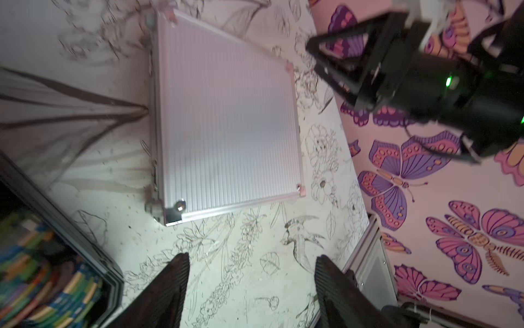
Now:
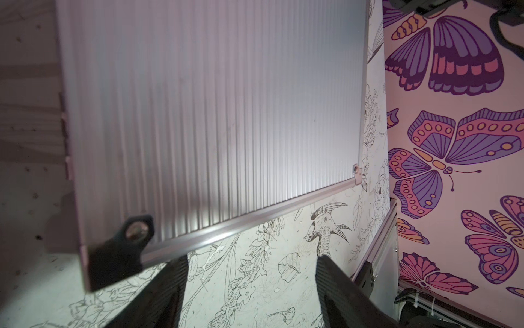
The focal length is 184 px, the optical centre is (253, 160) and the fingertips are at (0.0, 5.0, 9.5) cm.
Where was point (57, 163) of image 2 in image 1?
[138, 192]
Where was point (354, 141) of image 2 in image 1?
[293, 170]
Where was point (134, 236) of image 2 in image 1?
[178, 211]
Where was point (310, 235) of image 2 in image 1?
[286, 240]
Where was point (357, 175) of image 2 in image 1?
[302, 191]
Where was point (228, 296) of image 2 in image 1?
[223, 276]
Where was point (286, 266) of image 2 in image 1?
[267, 262]
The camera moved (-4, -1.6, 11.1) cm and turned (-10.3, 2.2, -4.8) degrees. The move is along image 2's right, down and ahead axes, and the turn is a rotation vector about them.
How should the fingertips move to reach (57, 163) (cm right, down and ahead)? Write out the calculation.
Same point in image 1: (138, 192)
Lens distortion: small
With the camera's turn undone = (138, 192) rotated by (10.3, -2.2, 4.8) degrees = (128, 149)
Shift in x = 128 - 57 = 71 px
Pixels from centre = 128 - 253 = -125 px
Depth = (focal length * move right - pixels from centre * move ahead) / shift = (184 * (-4) - (-125) * 11.1) / 71 = (-736 - (-1387.5)) / 71 = 651.5 / 71 = 9.2 cm
Right of the camera = (x - centre x) * depth / focal length = (57 - 253) * 9.2 / 184 = -9.8 cm
Down from the camera = (y - centre y) * depth / focal length = (163 - 160) * 9.2 / 184 = 0.1 cm
From the fingertips = (right, down, depth) - fingertips = (-9.8, 0.1, 9.2) - (0.0, 5.0, 9.5) = (-9.8, -4.9, -0.3) cm
If I closed now, would that point be between the fingertips? no
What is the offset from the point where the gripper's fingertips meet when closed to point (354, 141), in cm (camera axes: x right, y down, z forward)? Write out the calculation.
Same point in image 1: (293, 170)
Lens distortion: small
With the camera's turn undone = (293, 170) rotated by (10.3, -2.2, 4.8) degrees = (286, 140)
Shift in x = 286 - 354 = -68 px
Pixels from centre = 286 - 253 = 33 px
Depth = (focal length * move right - pixels from centre * move ahead) / shift = (184 * (-4) - 33 * 11.1) / (-68) = (-736 - 366.3) / (-68) = -1102.3 / (-68) = 16.2 cm
Right of the camera = (x - centre x) * depth / focal length = (354 - 253) * 16.2 / 184 = 8.9 cm
Down from the camera = (y - centre y) * depth / focal length = (141 - 160) * 16.2 / 184 = -1.7 cm
From the fingertips = (right, down, depth) - fingertips = (8.9, -1.7, 16.2) - (0.0, 5.0, 9.5) = (8.9, -6.7, 6.7) cm
If I closed now, would that point be between the fingertips? no
